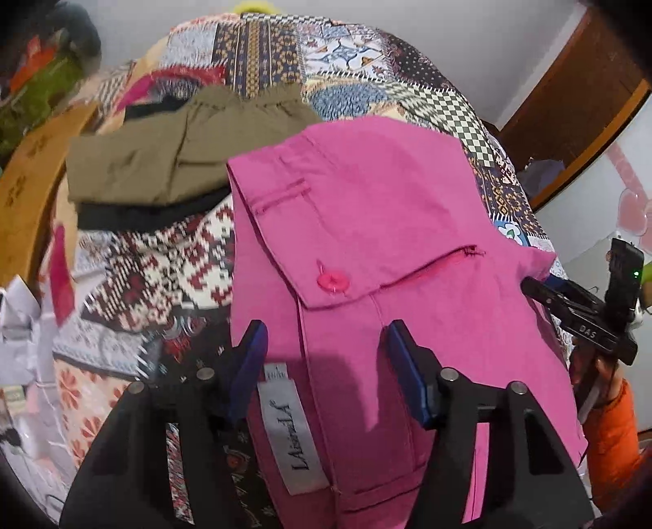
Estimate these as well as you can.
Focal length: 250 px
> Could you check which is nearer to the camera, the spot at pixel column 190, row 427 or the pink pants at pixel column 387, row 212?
spot at pixel column 190, row 427
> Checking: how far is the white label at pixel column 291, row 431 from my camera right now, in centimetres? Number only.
9.0
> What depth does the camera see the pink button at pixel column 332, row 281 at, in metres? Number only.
0.133
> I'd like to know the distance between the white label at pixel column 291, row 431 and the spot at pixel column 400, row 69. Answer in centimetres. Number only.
62.3
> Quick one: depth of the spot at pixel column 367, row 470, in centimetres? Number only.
8.0
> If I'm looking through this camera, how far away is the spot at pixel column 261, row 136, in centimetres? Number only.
25.0
